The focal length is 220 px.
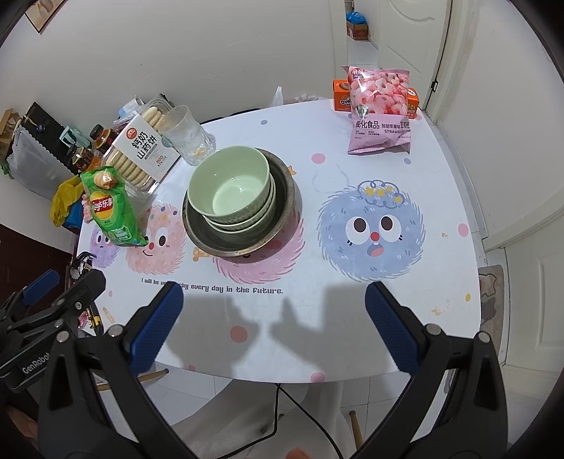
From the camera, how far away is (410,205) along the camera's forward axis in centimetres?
31.3

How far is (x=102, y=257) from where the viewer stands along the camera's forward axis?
0.430m

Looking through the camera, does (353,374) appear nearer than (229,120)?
Yes

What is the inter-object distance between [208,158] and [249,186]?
0.077m

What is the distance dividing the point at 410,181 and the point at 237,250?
1.035 ft

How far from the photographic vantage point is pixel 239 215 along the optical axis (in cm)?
26.6

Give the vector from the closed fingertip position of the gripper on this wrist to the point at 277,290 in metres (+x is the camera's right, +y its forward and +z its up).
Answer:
(0.007, 0.190, -0.068)

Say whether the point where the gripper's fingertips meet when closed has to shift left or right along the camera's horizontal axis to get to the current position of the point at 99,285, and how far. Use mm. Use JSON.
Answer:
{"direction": "left", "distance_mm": 129}

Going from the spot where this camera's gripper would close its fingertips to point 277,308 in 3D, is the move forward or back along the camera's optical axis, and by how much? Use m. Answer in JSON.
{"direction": "forward", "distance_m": 0.180}

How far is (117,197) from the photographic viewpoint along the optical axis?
34.0cm

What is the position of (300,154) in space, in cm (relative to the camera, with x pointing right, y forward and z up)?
(5.1, 39.3, 12.7)

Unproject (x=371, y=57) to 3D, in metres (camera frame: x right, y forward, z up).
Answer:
(0.981, 1.534, 1.644)

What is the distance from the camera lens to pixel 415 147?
13.52 inches

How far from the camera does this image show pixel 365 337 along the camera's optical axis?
10.41 inches

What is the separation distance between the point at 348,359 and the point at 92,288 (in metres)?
0.321

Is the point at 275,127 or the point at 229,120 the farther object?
the point at 229,120

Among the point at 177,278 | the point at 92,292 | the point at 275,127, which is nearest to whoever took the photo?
the point at 92,292

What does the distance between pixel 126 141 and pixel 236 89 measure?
802mm

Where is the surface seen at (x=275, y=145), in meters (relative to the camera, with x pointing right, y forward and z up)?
(0.005, 0.413, 0.151)

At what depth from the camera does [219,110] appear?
1.081m

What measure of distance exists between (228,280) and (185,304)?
0.314ft

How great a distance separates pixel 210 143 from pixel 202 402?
1285mm

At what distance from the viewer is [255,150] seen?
0.947ft

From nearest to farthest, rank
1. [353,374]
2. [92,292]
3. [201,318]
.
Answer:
[92,292] < [353,374] < [201,318]

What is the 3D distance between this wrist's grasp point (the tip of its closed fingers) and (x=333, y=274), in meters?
0.205

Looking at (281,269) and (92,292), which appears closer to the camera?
(92,292)

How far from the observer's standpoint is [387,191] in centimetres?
33.0
